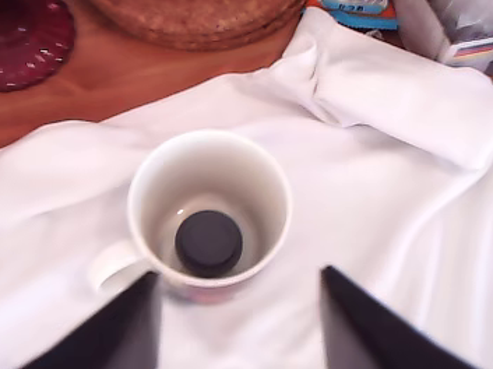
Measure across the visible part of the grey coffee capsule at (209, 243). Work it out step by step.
True size ≈ 3.7 cm
Endpoints: (175, 243), (242, 243)
Apparent size = 242 − 175 = 67 px
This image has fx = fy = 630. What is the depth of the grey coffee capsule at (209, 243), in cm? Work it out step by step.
Depth = focal length × true size ÷ apparent size = 630 × 3.7 ÷ 67 = 34.8 cm
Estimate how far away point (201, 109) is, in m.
0.420
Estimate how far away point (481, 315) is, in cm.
37.2
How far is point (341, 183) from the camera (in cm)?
40.7
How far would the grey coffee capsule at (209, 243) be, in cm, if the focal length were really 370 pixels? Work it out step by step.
Depth = focal length × true size ÷ apparent size = 370 × 3.7 ÷ 67 = 20.4 cm
